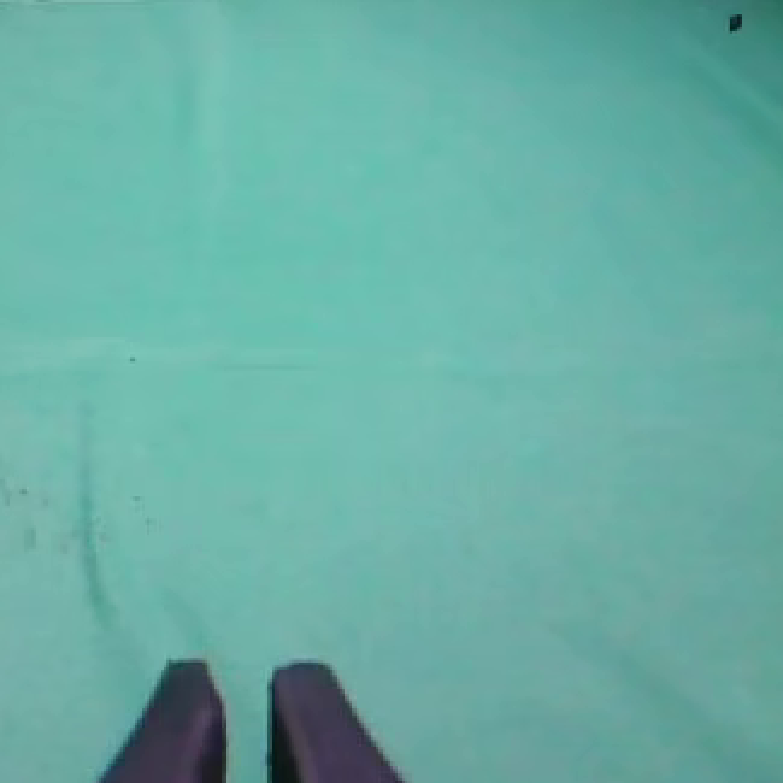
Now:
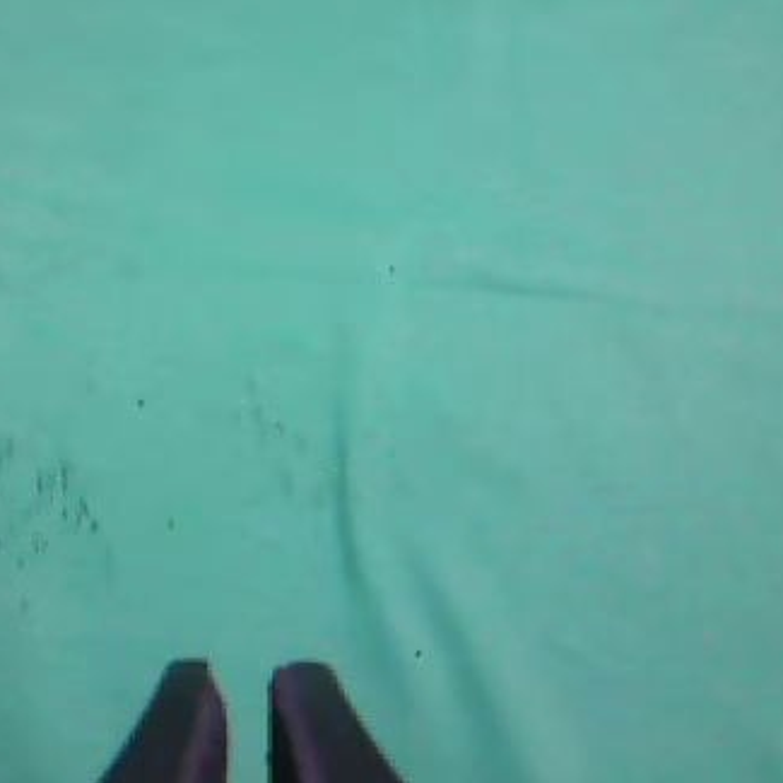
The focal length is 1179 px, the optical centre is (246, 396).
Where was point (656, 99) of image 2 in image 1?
[363, 224]
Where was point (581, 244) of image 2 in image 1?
[307, 327]
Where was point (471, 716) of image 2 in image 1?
hidden
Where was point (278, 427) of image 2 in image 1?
[21, 492]
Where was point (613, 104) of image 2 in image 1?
[326, 229]
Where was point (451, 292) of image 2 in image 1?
[190, 371]
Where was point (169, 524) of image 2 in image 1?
out of view
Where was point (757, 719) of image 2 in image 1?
[508, 676]
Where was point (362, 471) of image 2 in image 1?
[107, 517]
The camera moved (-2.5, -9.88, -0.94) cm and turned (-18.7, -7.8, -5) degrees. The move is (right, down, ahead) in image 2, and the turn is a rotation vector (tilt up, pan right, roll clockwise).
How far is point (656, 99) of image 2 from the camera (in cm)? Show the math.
Same point in image 1: (363, 224)
Lens distortion: small
Without the rotation = (363, 224) rotated by (18.7, 7.8, 5) degrees = (587, -195)
Shift in y = -195 - 99 = -294 px
Pixels from centre = -195 - 396 = -591 px
Depth = (focal length * move down - pixels from centre * move ahead) / shift = (1179 * (-9.88) - (-591) * (-0.94)) / (-294) = (-11648.52 - 555.54) / (-294) = -12204.06 / (-294) = 41.5 cm
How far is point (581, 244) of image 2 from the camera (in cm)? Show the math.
Same point in image 1: (307, 327)
Lens distortion: small
Without the rotation = (307, 327) rotated by (18.7, 7.8, 5) degrees = (507, -73)
Shift in y = -73 - 244 = -317 px
Pixels from centre = -73 - 396 = -469 px
Depth = (focal length * move down - pixels from centre * move ahead) / shift = (1179 * (-9.88) - (-469) * (-0.94)) / (-317) = (-11648.52 - 440.86) / (-317) = -12089.38 / (-317) = 38.1 cm
